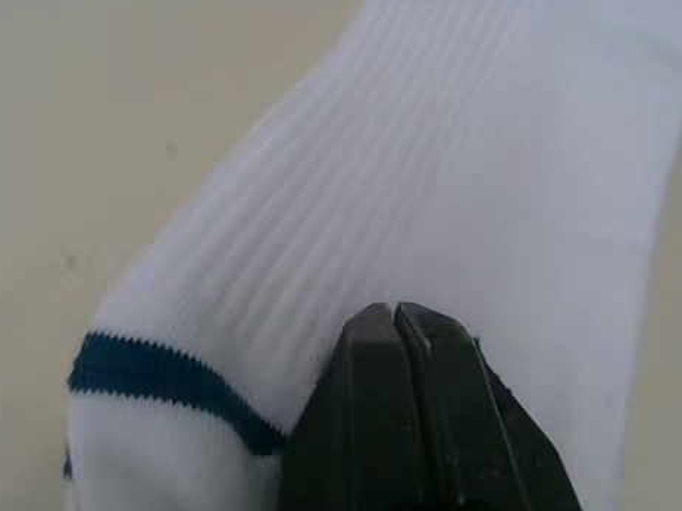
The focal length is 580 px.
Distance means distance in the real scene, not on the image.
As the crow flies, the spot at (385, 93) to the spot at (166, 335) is 0.068 metres.
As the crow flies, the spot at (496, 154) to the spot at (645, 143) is 0.036 metres.
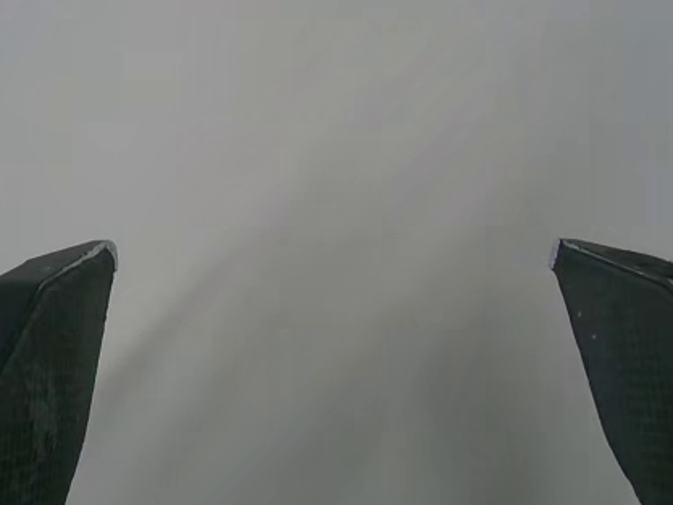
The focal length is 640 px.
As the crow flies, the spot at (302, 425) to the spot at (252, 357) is 0.021 metres.
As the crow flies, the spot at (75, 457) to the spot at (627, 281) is 0.074 metres.
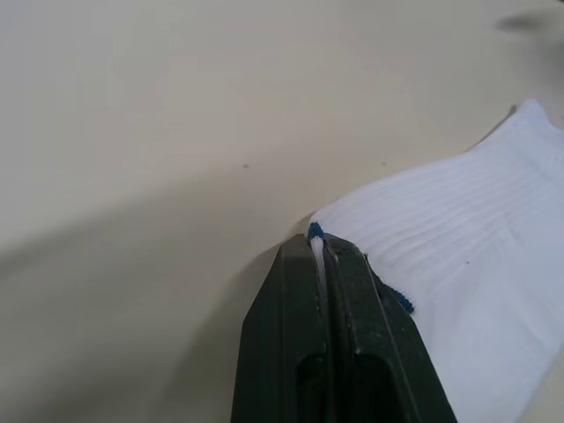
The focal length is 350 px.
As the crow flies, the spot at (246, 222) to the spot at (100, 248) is 0.038 metres.
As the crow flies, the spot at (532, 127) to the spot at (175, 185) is 0.175 metres.
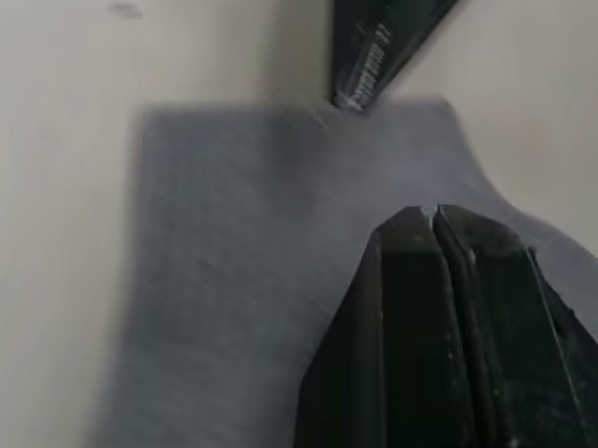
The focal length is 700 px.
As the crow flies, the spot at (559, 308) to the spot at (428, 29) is 0.058 metres.
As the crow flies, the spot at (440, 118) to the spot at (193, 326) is 0.082 metres.
